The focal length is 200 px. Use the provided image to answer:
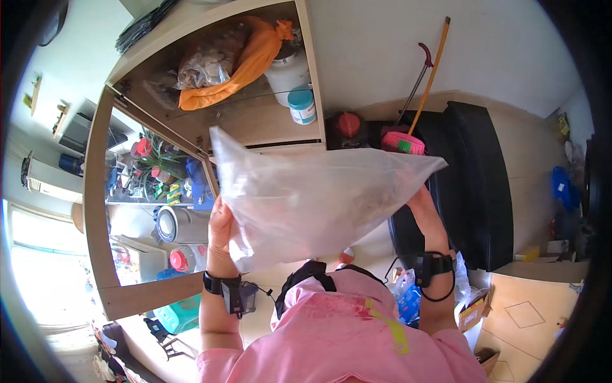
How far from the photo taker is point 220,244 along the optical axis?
0.989ft

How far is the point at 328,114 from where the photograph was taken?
1199 millimetres

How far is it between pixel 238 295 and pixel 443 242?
0.420m

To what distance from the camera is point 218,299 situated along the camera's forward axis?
30.6cm

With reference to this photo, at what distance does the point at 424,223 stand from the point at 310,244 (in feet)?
0.824

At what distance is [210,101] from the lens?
50.1cm

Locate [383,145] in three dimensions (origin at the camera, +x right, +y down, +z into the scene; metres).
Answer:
(0.604, -0.285, 1.346)

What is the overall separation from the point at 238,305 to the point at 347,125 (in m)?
1.109

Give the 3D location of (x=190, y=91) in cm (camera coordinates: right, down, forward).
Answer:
(-33.5, -27.9, 47.3)

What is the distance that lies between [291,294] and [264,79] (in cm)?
91.1

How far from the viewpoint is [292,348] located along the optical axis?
0.632 feet

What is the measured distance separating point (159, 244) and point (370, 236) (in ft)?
7.202

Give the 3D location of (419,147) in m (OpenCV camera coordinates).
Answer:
(0.924, -0.294, 1.330)

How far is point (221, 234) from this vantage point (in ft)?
0.921

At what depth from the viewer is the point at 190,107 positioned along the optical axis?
1.633 ft

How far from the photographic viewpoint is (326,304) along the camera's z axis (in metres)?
0.344

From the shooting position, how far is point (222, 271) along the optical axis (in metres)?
0.307
